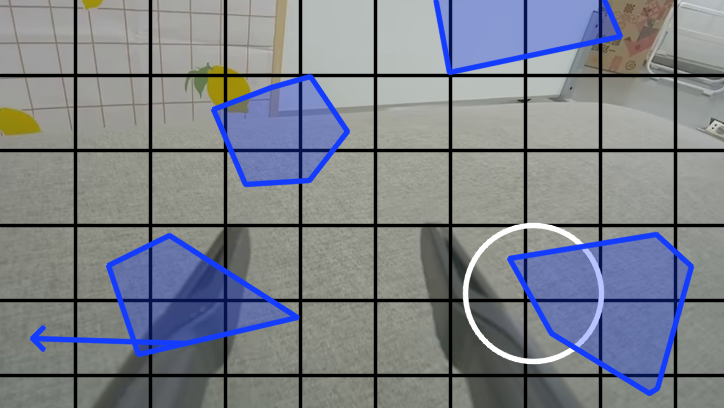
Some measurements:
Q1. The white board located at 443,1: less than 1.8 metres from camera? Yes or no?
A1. Yes.

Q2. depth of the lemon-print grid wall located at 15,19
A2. Somewhere near 0.551 metres.

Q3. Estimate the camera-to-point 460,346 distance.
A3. 0.083 metres from the camera.

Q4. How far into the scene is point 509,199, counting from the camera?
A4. It's about 0.244 metres away.

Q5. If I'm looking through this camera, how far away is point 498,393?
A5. About 0.070 metres.

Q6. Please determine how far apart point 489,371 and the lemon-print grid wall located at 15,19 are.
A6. roughly 0.754 metres

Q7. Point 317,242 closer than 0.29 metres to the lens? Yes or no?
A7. Yes.

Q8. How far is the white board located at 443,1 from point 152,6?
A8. Somewhere around 0.741 metres.

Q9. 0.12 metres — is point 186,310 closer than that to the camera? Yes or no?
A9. Yes.

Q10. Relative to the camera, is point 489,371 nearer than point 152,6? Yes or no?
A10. Yes.

